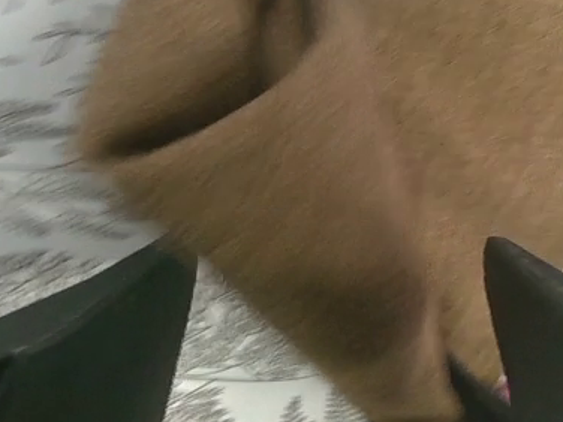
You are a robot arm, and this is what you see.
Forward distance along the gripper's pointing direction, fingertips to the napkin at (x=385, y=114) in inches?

1.0

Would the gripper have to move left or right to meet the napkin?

right

